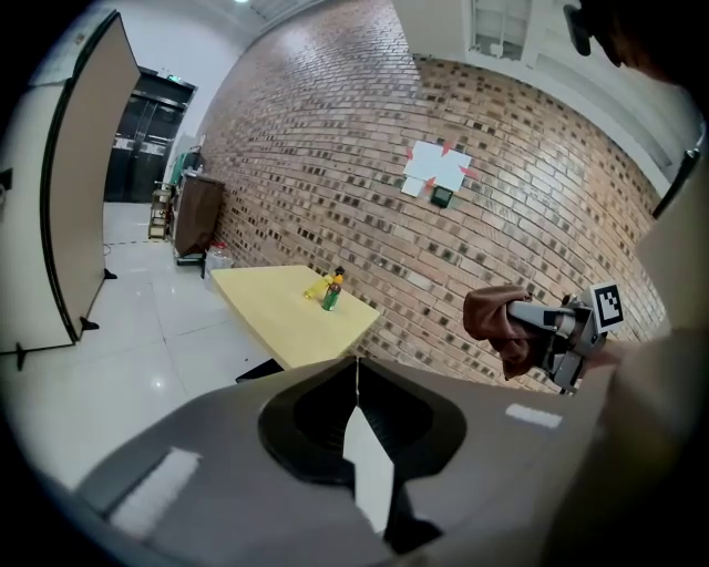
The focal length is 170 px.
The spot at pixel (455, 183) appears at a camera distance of 684 millimetres.
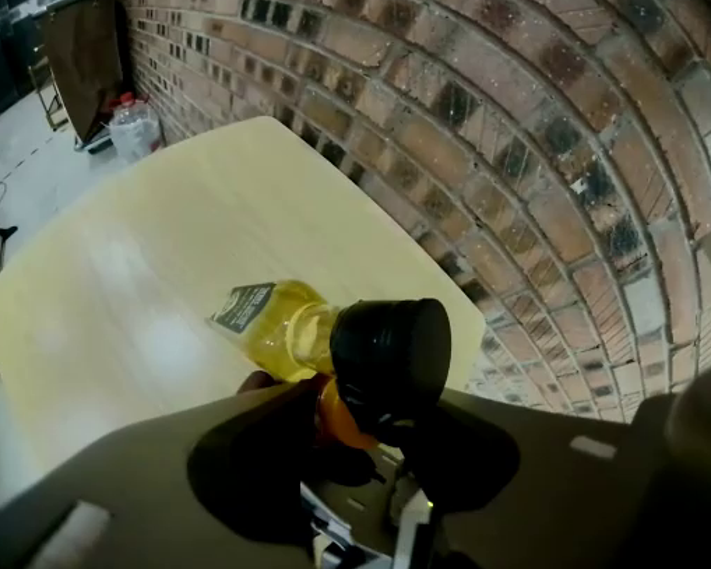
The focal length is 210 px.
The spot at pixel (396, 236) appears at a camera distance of 347 millimetres.
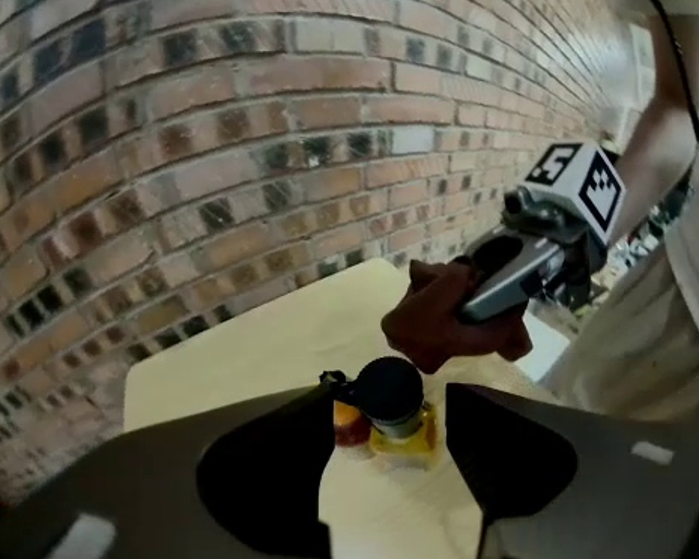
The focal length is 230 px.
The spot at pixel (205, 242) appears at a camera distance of 343 millimetres.
